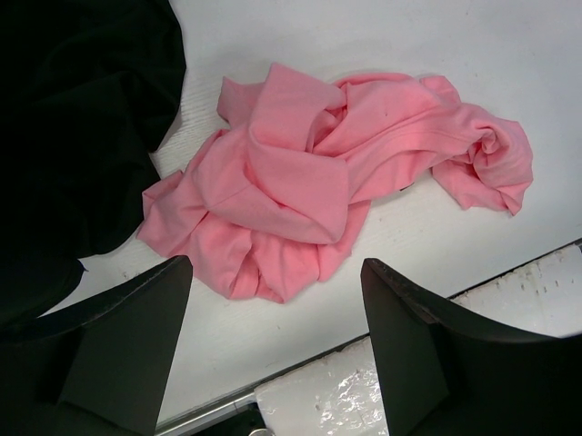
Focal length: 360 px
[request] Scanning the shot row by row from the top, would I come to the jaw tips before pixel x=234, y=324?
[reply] yes
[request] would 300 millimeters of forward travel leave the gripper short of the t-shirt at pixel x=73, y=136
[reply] no
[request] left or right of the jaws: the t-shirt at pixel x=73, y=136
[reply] left
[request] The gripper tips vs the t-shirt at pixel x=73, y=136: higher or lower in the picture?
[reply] lower
